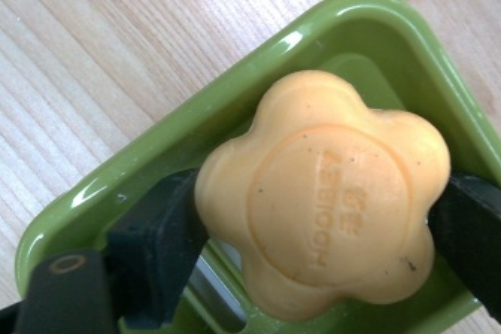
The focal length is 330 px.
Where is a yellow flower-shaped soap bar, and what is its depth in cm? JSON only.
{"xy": [319, 187], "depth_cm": 6.3}
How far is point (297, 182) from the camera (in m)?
0.064
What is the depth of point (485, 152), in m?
0.093
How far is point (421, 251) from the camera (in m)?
0.072
